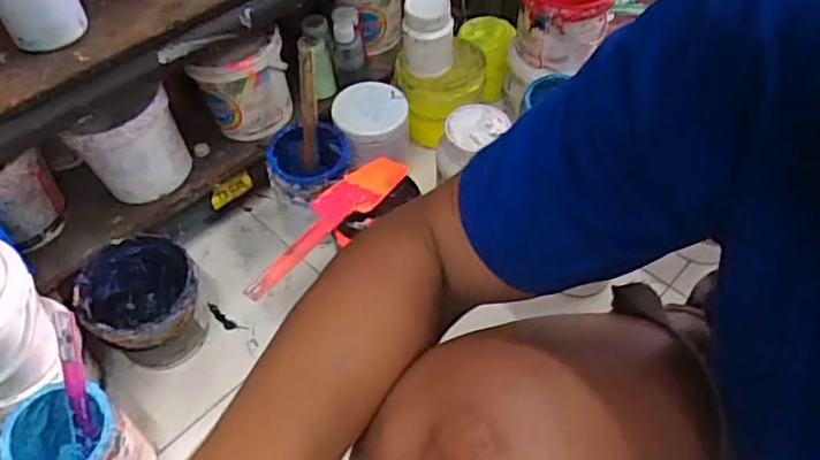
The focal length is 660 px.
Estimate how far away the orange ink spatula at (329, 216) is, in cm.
72.8
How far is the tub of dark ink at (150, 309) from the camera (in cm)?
77.4
